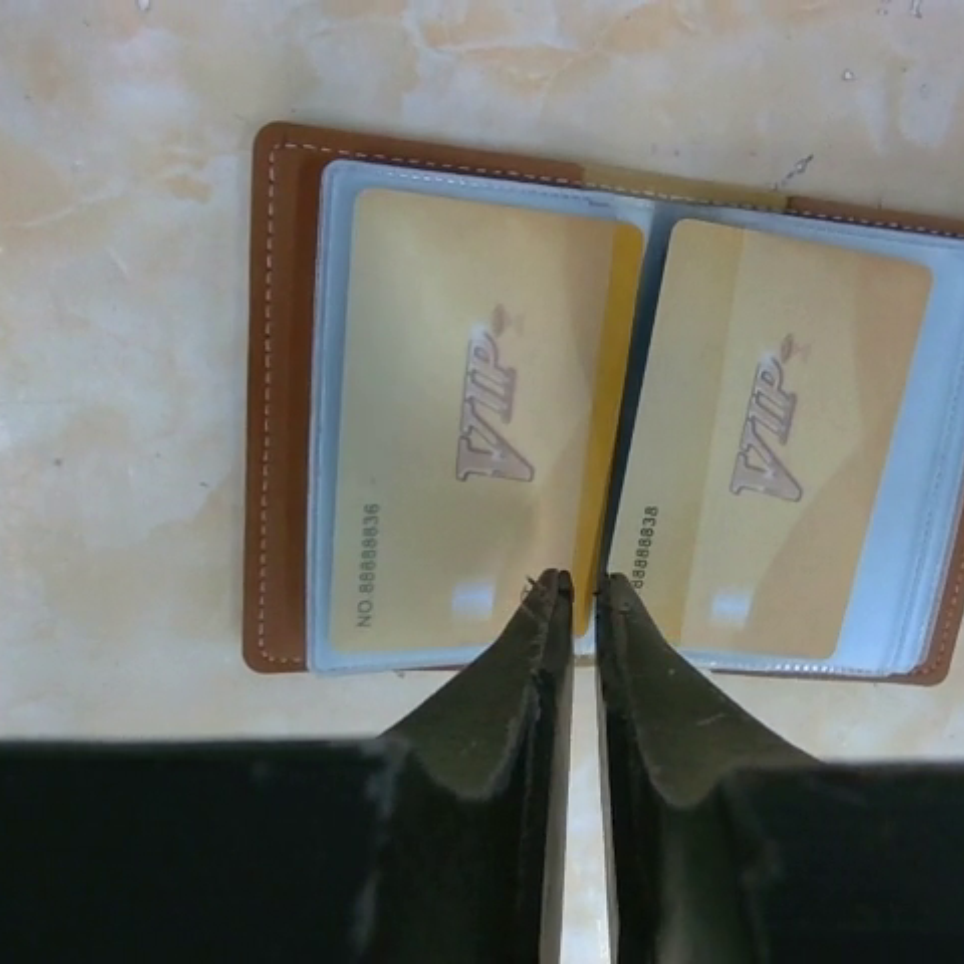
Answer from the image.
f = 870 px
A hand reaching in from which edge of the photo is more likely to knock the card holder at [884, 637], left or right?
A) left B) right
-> B
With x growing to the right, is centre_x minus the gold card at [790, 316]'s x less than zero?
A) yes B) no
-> A
